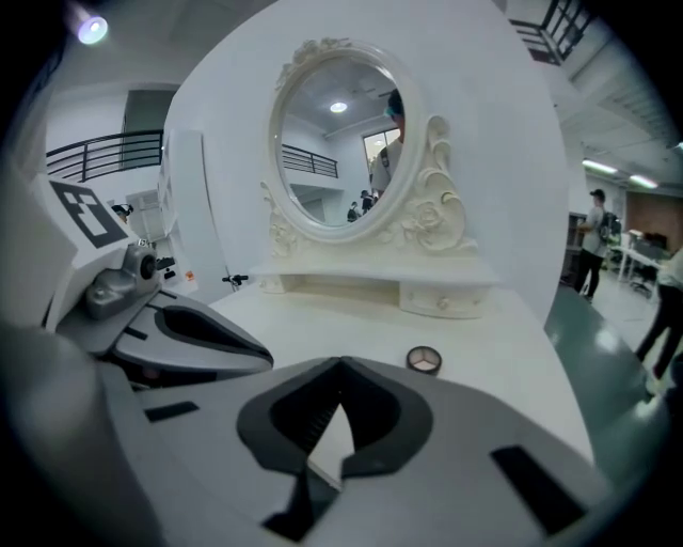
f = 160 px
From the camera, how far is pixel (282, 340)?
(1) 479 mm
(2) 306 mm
(2)
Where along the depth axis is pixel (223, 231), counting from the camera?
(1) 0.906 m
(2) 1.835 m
(1)
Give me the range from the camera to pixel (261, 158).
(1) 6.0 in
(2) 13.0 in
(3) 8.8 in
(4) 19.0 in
(4)
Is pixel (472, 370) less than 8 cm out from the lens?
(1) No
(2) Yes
(1)
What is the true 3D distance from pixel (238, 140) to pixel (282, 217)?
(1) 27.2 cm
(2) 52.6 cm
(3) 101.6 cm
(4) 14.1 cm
(2)
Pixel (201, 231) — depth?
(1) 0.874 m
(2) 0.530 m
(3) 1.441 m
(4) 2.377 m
(1)
